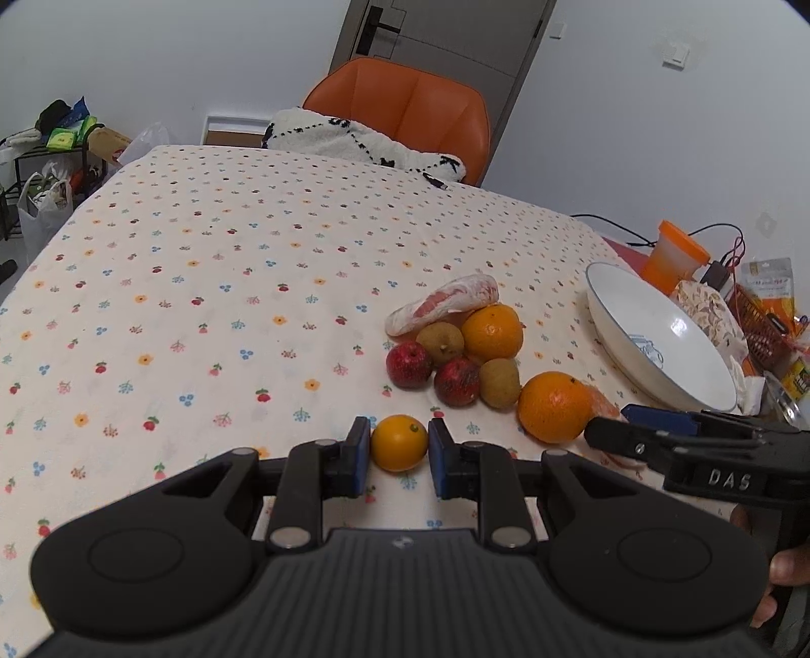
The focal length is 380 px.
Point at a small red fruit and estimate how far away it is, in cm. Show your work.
Pixel: (409, 364)
Endpoints: (399, 345), (419, 386)
Span in pixels = sqrt((419 - 399)**2 + (386 - 345)**2) = 46 px
Real span ~ 2.4 cm
Depth = focal length * real span / span in pixels = 380 * 2.4 / 46 = 19.8 cm
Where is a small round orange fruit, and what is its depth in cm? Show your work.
Pixel: (400, 437)
Endpoints: (399, 414), (399, 471)
Span in pixels = 471 - 414 = 57 px
Real span ~ 2.4 cm
Depth = focal length * real span / span in pixels = 380 * 2.4 / 57 = 16.0 cm
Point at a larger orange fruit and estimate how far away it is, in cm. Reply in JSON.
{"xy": [555, 407], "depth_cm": 18.8}
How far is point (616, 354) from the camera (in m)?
0.28
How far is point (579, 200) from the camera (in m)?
1.21
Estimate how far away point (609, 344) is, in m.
0.28
